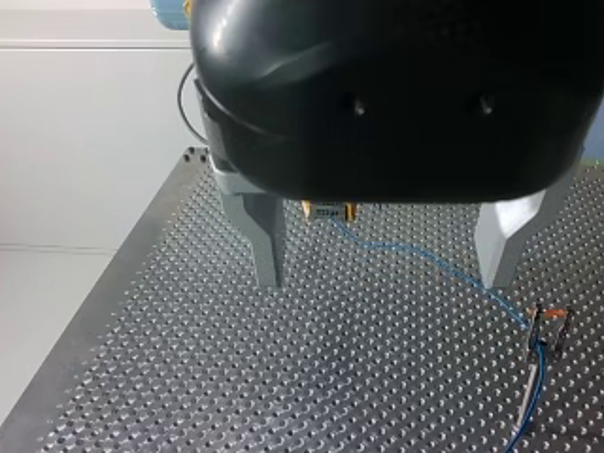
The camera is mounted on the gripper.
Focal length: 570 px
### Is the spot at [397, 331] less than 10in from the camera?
No.

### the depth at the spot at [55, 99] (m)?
It's 1.64m away.

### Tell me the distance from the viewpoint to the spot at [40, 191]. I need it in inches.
Roughly 73in.

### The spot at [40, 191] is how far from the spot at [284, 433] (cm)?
154cm

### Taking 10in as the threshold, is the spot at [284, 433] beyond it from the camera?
Yes.

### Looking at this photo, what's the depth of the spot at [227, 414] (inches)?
The camera is 24in from the spot at [227, 414].

